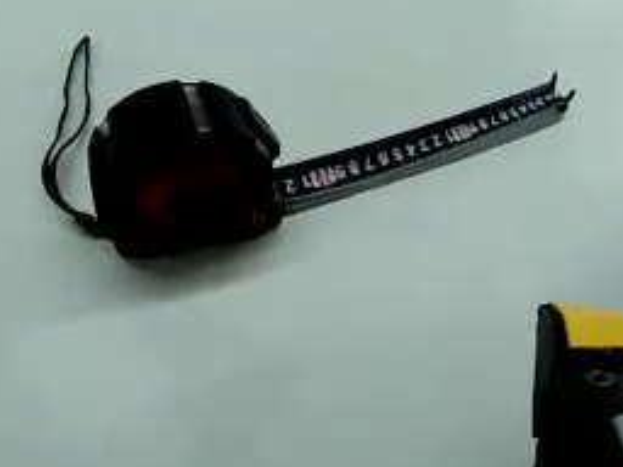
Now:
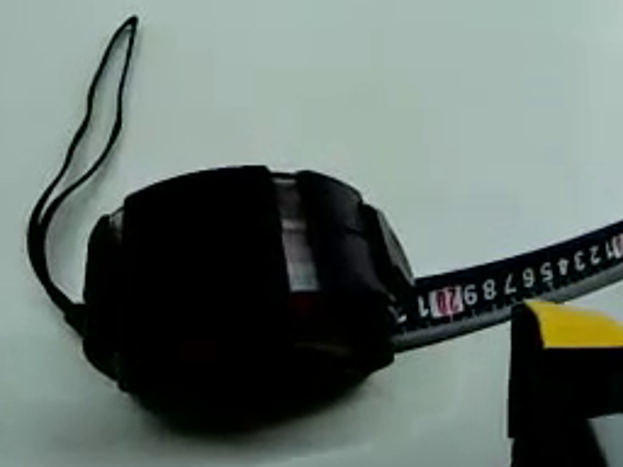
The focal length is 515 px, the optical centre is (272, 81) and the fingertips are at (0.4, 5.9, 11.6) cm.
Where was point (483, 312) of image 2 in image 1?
[351, 182]
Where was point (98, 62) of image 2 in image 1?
[65, 72]
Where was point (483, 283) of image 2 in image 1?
[348, 164]
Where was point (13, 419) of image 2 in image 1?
[44, 297]
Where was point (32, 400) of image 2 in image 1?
[56, 282]
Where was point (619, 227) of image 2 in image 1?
[456, 120]
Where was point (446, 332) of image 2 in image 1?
[325, 195]
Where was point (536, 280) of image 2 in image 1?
[389, 160]
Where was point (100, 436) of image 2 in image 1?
[105, 294]
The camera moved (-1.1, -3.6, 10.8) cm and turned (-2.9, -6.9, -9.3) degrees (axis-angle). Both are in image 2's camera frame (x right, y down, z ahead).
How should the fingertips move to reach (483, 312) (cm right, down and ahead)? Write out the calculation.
Match in image 1: (351, 182)
Lens distortion: too large to triangulate
Depth ≈ 16.8 cm
Right of the camera ≈ 7.9 cm
Down from the camera ≈ 8.7 cm
Offset = (right, down, depth) − fingertips = (7.9, 8.7, 16.8) − (0.4, 5.9, 11.6) = (7.5, 2.8, 5.2) cm
Between the fingers? no
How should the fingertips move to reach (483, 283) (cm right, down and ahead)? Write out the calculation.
Match in image 1: (348, 164)
Lens distortion: too large to triangulate
Depth ≈ 17.3 cm
Right of the camera ≈ 8.0 cm
Down from the camera ≈ 7.7 cm
Offset = (right, down, depth) − fingertips = (8.0, 7.7, 17.3) − (0.4, 5.9, 11.6) = (7.6, 1.8, 5.7) cm
Between the fingers? no
